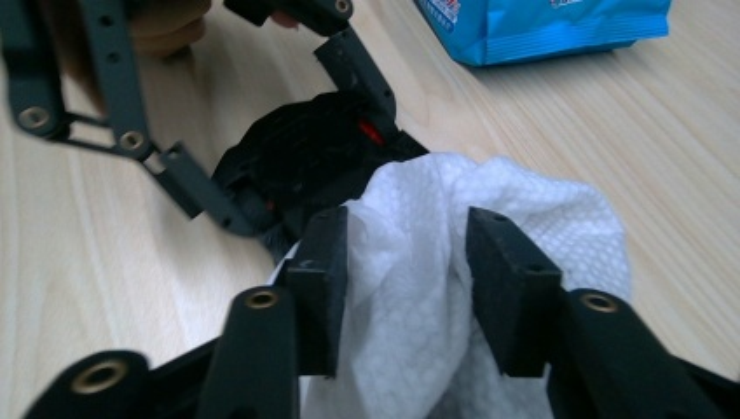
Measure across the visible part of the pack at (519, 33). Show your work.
Actual size ≈ 12.4 cm
Edge pixels: (435, 33), (667, 33)
Size in pixels = 667 - 435 = 232 px
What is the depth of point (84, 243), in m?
0.146
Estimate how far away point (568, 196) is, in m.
0.103
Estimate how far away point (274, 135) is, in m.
0.141
